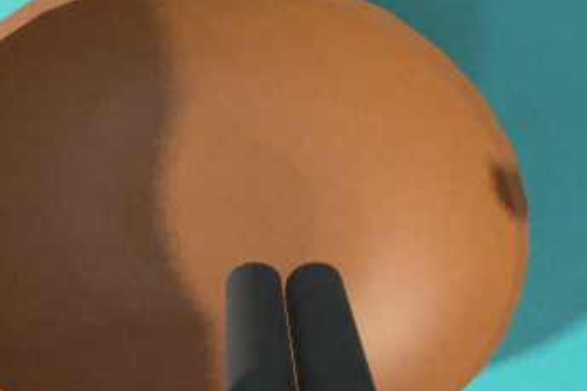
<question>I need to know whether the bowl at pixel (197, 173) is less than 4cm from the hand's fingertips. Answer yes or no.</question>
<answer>no</answer>
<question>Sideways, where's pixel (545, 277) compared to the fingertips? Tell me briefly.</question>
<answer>About 10.9cm right, I think.</answer>
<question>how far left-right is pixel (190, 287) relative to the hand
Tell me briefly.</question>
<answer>It's 2.6cm left.</answer>
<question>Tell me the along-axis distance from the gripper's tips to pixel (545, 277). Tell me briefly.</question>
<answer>It's 7.4cm.</answer>
